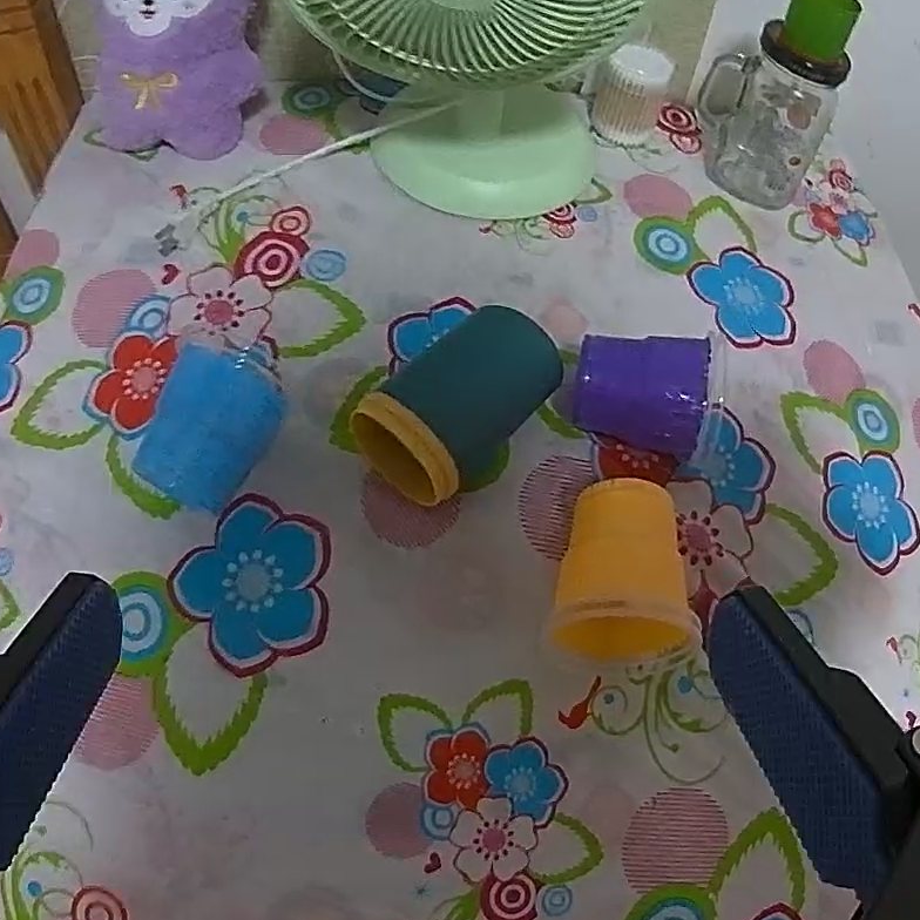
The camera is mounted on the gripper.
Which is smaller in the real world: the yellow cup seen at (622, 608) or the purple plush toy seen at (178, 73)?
the yellow cup

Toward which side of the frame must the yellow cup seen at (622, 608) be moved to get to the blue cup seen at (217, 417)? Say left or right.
left

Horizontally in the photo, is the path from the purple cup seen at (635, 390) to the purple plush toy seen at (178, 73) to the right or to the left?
left

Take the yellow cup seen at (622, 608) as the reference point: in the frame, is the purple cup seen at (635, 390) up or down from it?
up

